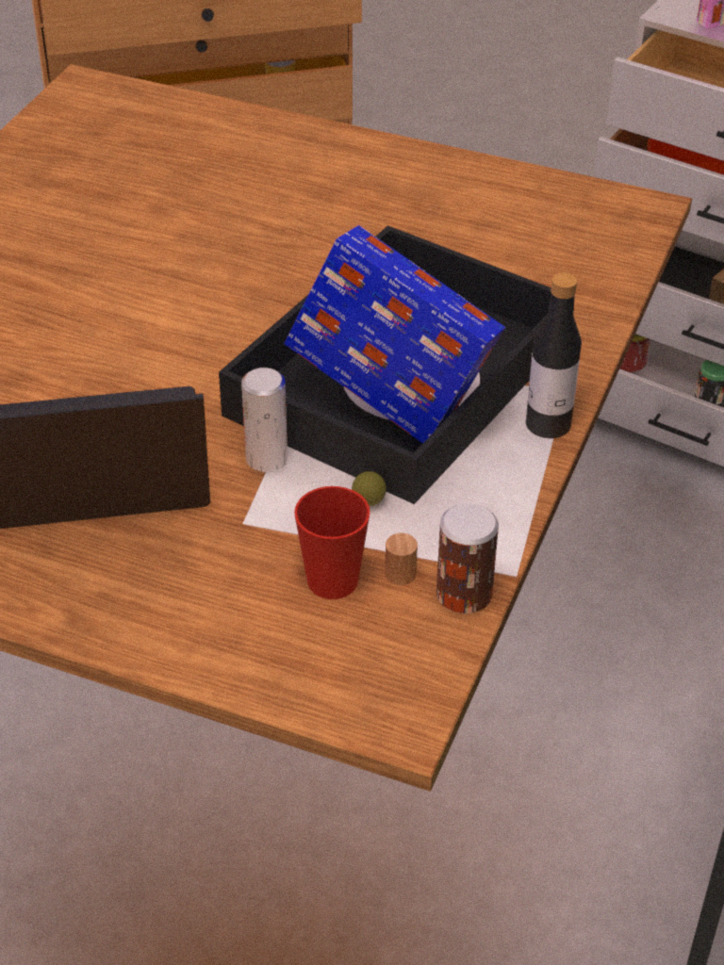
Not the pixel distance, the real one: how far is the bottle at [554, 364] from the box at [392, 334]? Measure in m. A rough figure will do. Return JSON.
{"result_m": 0.2}
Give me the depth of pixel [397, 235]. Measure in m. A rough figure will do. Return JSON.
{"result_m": 2.3}
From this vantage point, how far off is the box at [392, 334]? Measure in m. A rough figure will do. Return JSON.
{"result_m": 2.0}
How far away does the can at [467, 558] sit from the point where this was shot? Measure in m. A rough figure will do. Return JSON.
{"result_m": 1.8}
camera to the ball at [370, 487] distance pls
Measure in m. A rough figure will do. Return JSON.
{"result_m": 2.0}
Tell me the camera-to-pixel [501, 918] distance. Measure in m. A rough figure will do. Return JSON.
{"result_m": 2.6}
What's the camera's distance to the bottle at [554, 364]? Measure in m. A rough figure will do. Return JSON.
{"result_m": 2.0}
